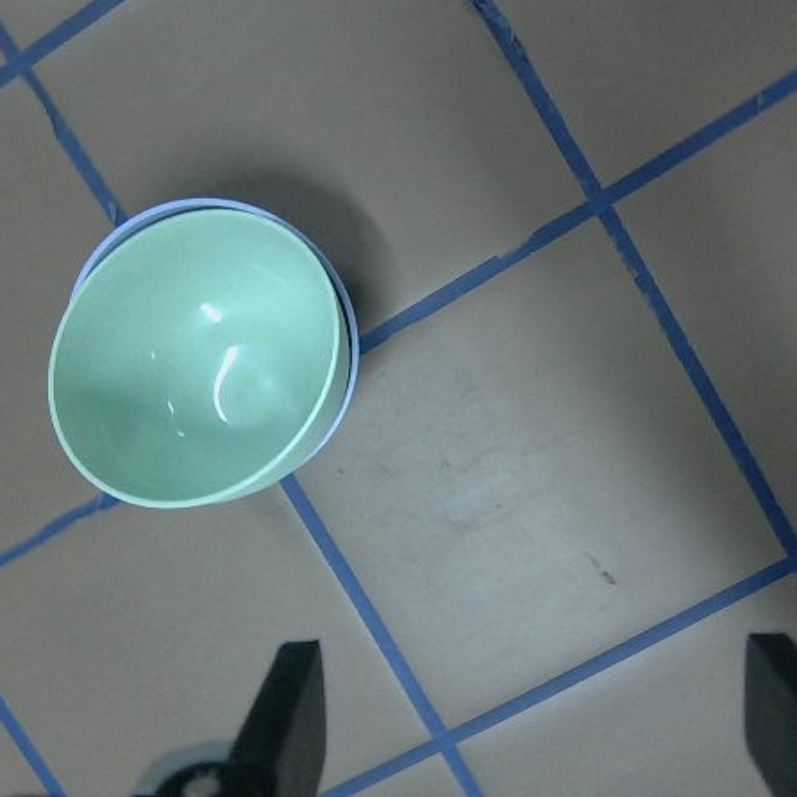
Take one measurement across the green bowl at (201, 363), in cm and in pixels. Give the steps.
Physical size ≈ 15.0 cm
Edge pixels: (50, 358), (349, 358)
Apparent size = 349 - 50 = 299 px
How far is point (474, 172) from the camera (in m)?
0.466
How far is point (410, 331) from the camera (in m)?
0.481
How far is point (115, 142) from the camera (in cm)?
47.5
